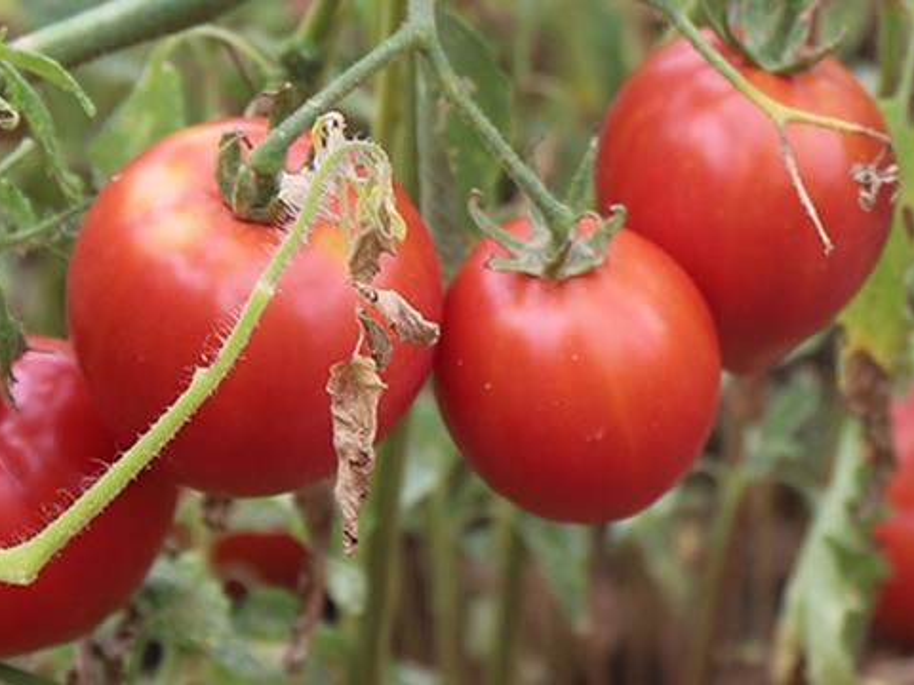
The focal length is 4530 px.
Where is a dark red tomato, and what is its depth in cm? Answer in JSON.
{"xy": [200, 293], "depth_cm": 81.0}
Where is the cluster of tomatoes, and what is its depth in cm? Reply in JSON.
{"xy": [269, 430], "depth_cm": 82.2}
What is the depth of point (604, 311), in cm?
83.7
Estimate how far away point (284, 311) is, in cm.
80.7
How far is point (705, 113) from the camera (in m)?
0.881
